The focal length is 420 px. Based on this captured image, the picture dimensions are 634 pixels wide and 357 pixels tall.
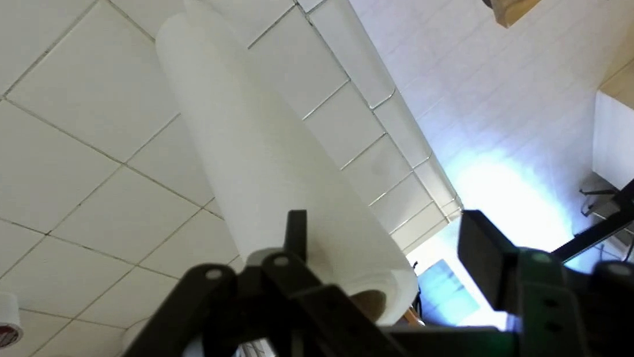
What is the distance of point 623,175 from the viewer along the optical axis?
116.70 inches

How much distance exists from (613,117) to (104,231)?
295.9cm

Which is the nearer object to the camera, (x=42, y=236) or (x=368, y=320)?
(x=368, y=320)

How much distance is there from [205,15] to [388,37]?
1.381 metres

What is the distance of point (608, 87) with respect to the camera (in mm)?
2501

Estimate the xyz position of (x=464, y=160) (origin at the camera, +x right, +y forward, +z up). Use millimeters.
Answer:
(829, 2401, 104)

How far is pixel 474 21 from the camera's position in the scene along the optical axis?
1726mm

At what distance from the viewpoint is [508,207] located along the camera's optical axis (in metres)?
3.104

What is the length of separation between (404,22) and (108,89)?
142.5cm

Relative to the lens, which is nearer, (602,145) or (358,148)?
(358,148)

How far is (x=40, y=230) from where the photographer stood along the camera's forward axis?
41.1 centimetres

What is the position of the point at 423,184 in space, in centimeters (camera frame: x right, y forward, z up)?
(16.5, 65.5, -1.0)

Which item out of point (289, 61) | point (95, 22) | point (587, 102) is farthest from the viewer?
point (587, 102)

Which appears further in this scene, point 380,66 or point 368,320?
point 380,66

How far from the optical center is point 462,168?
245.6 centimetres

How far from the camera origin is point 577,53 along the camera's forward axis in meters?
2.174

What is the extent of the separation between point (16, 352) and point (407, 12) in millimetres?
1504

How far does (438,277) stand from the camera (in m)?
3.330

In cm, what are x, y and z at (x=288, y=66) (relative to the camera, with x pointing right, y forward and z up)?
(-2.8, 41.5, 11.0)

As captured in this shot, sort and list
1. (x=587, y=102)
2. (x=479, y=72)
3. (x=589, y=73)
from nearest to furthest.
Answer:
1. (x=479, y=72)
2. (x=589, y=73)
3. (x=587, y=102)

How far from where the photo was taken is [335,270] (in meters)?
0.161

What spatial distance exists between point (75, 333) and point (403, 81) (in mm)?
1540

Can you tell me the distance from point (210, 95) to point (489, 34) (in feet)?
6.053
